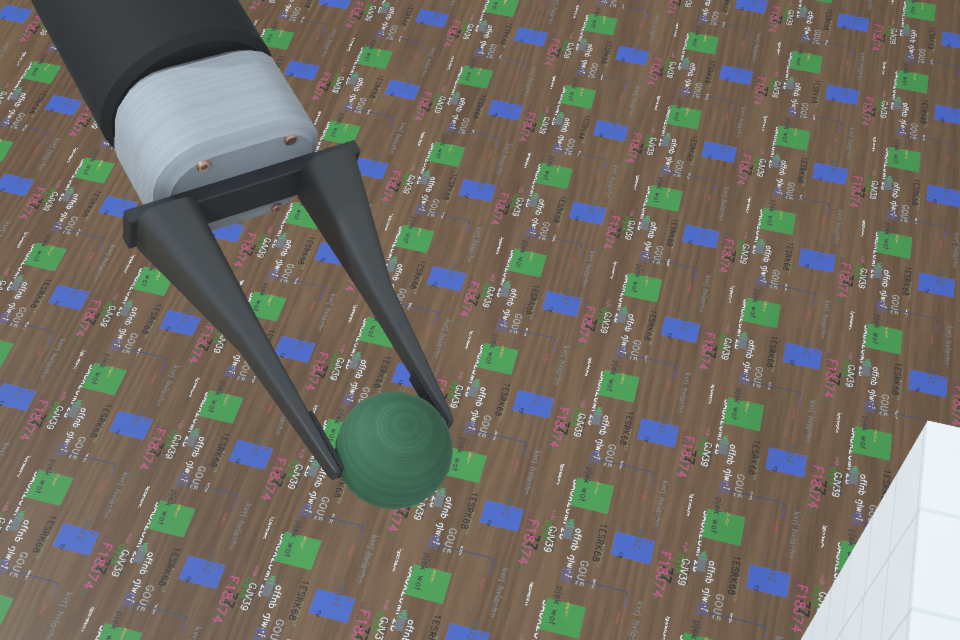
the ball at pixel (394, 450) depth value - 0.42 m
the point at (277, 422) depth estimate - 1.59 m
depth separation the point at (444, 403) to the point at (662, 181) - 1.36 m
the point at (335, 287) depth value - 1.71 m
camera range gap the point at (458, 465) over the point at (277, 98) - 1.09 m
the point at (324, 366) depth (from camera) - 1.64 m
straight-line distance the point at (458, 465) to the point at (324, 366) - 0.22 m
